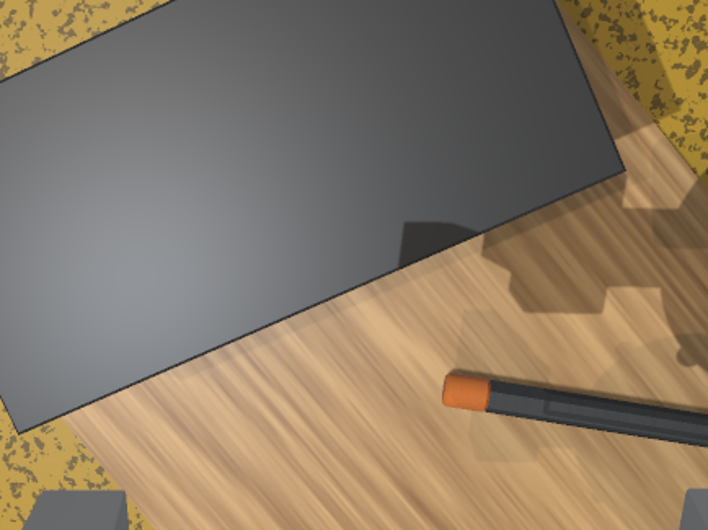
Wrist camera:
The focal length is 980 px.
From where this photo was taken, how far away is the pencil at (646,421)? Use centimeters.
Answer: 30.1 centimeters
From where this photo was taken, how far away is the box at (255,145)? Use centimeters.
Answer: 22.0 centimeters
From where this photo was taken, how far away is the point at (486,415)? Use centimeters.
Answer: 31.2 centimeters
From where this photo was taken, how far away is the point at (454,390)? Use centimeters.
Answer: 30.1 centimeters
